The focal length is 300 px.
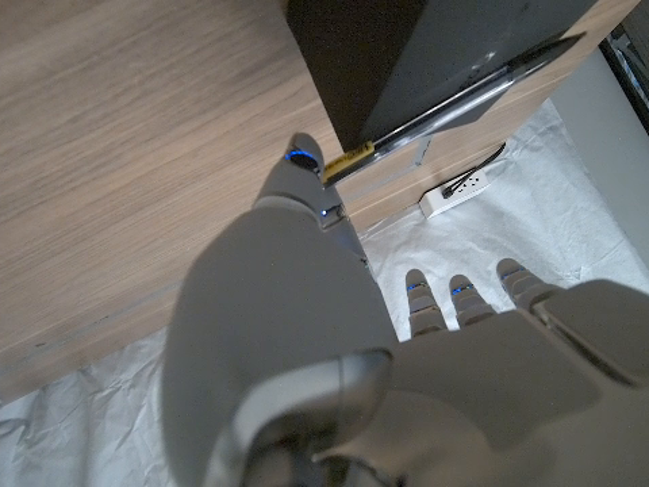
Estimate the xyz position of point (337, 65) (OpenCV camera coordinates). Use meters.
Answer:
(0.006, -0.066, 0.124)

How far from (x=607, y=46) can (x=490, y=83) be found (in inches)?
79.13

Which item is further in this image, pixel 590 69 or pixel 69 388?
pixel 590 69

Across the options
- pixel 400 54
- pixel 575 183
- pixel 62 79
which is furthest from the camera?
pixel 575 183

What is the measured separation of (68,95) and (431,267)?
2.130 ft

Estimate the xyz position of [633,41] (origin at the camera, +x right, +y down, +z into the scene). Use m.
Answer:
(1.409, -0.845, 1.289)

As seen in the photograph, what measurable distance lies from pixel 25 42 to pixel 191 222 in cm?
19.6

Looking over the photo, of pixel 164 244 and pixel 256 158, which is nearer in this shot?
pixel 256 158

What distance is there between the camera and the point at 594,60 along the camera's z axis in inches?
56.05

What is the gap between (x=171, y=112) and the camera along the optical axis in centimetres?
18.1

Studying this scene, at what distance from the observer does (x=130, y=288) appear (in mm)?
414

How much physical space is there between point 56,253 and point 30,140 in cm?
13.8

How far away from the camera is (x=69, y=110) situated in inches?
6.15

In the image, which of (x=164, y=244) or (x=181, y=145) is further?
(x=164, y=244)

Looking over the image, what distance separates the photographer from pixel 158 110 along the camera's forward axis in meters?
0.18

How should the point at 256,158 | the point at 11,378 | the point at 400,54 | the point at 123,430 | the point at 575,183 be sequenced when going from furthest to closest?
1. the point at 123,430
2. the point at 575,183
3. the point at 11,378
4. the point at 256,158
5. the point at 400,54

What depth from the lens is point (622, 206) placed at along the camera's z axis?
1.30 m

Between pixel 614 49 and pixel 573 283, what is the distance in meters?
1.47

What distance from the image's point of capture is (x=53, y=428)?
769mm

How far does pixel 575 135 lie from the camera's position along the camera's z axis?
4.515 ft

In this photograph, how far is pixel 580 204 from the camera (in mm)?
630

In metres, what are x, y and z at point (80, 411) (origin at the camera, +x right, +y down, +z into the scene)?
(-0.584, 0.375, 0.757)

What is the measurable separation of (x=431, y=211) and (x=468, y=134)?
0.825 ft
